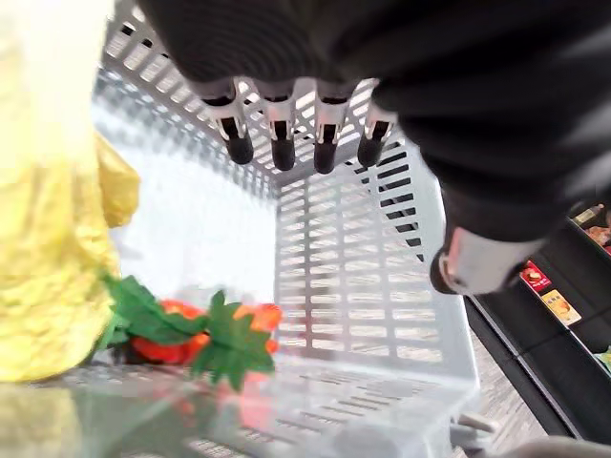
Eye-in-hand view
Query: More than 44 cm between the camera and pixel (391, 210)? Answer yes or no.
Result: no
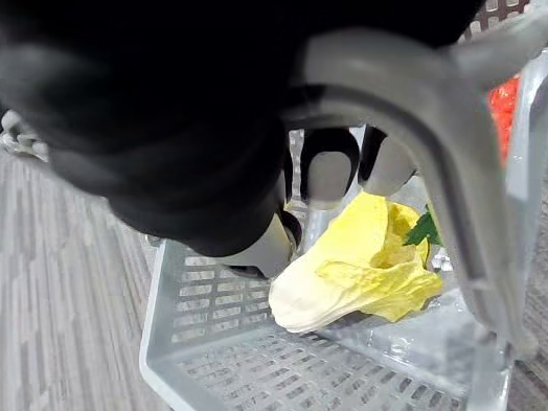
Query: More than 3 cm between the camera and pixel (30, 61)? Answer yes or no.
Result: yes
